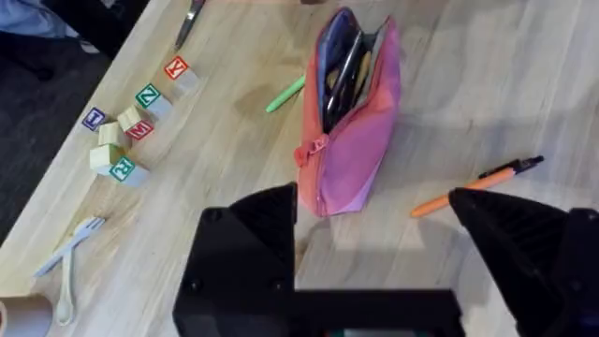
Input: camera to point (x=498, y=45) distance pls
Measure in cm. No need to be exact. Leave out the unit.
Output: 41
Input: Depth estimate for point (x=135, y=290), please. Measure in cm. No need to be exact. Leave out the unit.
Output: 42
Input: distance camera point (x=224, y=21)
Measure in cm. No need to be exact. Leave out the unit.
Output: 52
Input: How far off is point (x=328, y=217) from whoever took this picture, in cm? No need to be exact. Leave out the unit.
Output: 39
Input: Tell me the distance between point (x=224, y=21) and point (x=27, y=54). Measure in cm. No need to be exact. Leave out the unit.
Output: 192
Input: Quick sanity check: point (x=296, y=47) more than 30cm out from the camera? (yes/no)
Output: Yes.
